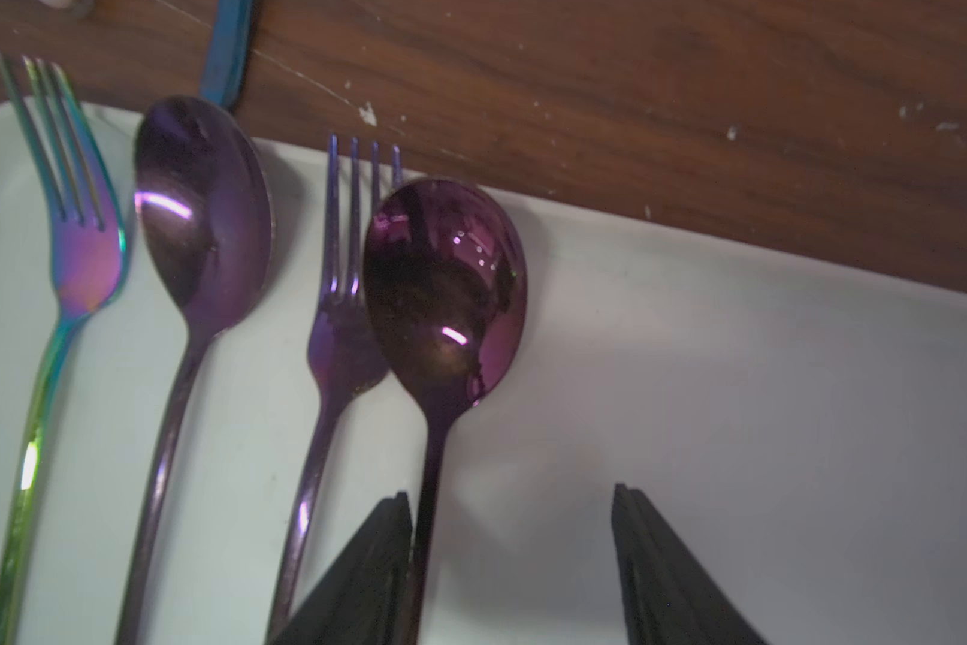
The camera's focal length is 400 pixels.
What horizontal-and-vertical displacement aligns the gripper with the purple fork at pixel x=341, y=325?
left: 4.1 centimetres and up: 3.2 centimetres
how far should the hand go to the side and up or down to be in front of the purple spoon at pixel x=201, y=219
left: 7.4 centimetres and up: 5.7 centimetres
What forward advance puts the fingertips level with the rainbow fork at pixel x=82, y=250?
4.4 centimetres
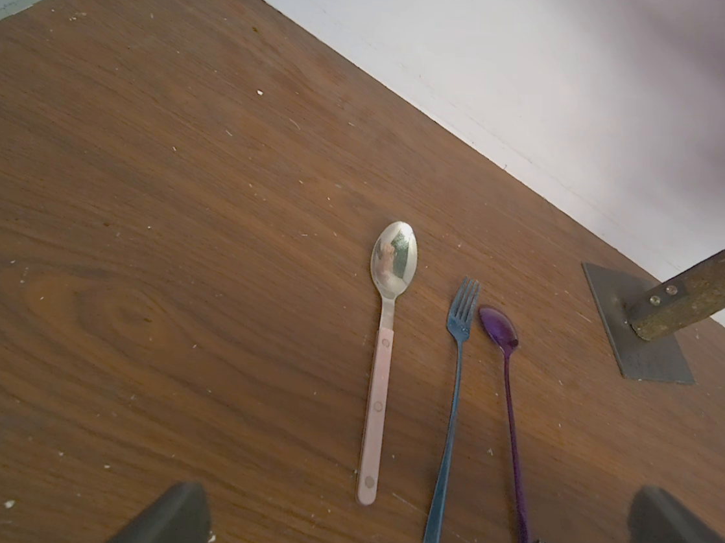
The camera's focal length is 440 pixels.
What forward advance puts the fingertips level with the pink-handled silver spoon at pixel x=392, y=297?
25.6 centimetres
